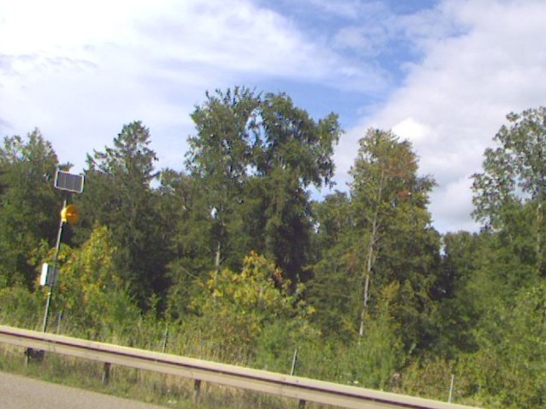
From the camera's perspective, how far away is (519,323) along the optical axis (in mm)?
24006

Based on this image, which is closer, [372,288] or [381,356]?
[381,356]

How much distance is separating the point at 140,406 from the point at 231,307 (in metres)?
14.8

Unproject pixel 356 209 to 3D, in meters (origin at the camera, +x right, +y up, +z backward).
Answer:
(6.63, -0.38, -66.72)

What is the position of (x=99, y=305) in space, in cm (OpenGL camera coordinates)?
(-615, -344, -2979)

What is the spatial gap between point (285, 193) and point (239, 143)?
239 inches

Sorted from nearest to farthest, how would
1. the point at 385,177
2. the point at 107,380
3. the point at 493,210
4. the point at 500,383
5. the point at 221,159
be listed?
the point at 107,380, the point at 500,383, the point at 385,177, the point at 493,210, the point at 221,159

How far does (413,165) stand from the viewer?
215 feet

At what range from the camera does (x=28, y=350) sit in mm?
15835

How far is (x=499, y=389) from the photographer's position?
2211cm

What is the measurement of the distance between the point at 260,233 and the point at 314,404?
2545 inches

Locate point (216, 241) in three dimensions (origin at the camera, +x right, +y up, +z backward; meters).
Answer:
(-5.20, -3.37, -79.08)

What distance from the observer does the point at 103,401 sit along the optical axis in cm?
1209

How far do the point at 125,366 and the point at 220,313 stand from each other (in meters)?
9.91

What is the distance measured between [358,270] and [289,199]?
1034 centimetres

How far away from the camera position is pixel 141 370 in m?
14.3

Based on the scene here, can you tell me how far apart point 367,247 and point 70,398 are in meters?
55.0

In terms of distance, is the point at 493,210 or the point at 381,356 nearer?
the point at 381,356

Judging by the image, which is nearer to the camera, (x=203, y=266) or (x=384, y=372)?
(x=384, y=372)

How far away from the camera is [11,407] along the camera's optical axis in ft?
34.1

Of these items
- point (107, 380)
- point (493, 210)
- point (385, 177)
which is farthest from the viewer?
point (493, 210)

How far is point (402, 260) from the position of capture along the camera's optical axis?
6515cm

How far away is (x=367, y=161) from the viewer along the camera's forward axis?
2669 inches
